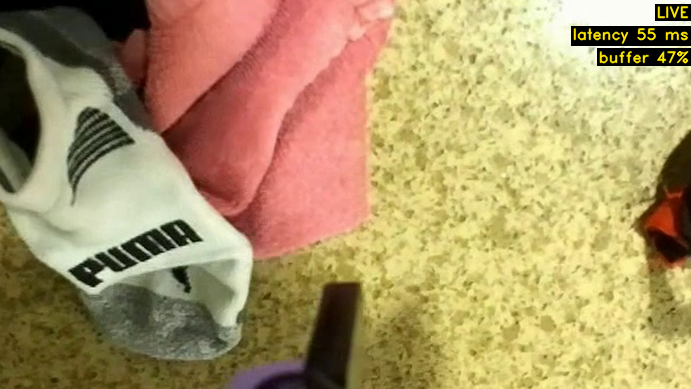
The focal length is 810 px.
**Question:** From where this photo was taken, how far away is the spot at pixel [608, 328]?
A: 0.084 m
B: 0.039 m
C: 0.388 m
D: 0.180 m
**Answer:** C

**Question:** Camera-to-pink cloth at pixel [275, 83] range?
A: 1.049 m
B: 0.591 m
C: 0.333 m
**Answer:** C

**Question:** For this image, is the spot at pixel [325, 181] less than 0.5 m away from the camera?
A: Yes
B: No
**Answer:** A

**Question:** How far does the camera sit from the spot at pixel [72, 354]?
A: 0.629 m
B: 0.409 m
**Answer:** B

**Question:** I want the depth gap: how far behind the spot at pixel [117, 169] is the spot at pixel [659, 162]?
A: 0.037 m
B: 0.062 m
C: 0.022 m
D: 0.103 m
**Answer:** B

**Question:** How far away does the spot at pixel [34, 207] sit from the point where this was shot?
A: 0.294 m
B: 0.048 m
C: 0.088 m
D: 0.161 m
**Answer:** A

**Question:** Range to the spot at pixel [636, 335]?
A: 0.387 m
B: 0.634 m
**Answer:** A

